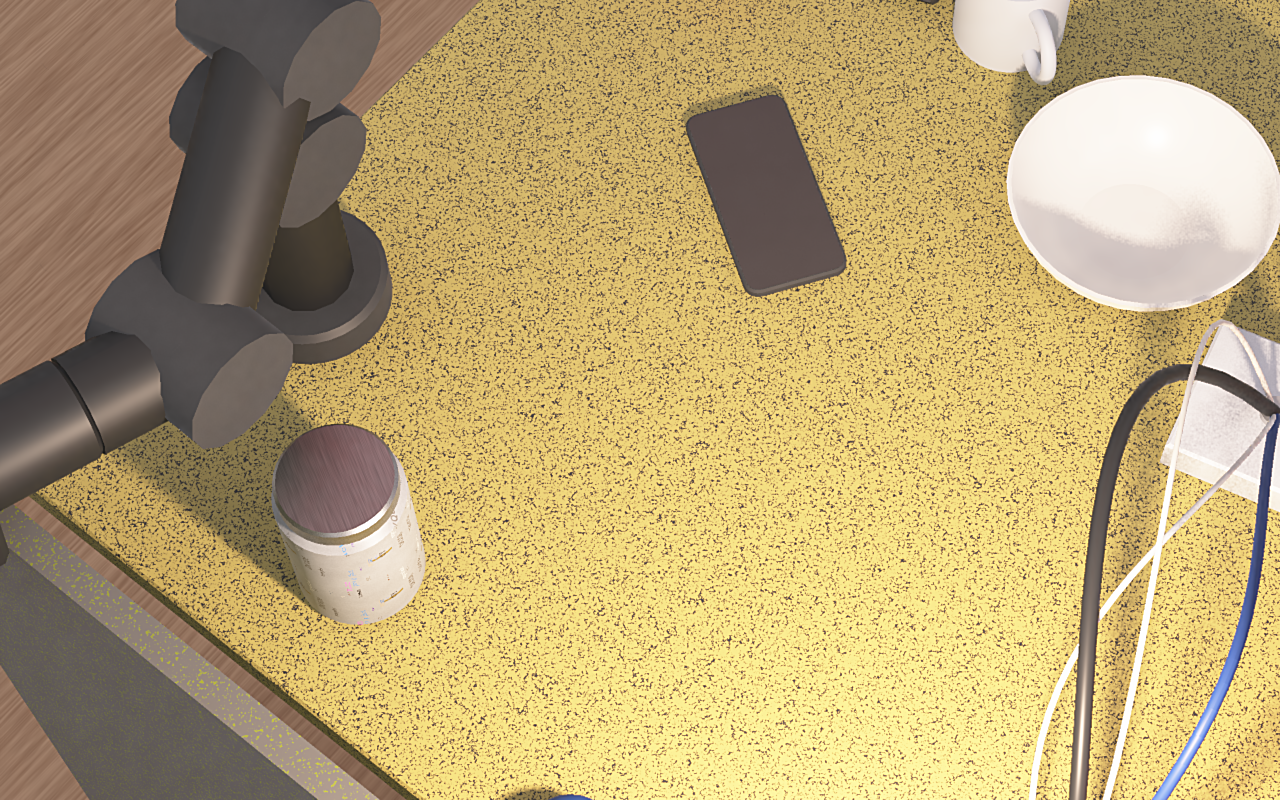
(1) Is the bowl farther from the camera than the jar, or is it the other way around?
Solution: the bowl
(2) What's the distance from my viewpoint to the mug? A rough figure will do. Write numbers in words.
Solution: six feet
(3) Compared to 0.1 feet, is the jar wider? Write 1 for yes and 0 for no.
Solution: 1
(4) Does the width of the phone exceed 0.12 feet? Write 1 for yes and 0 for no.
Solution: 1
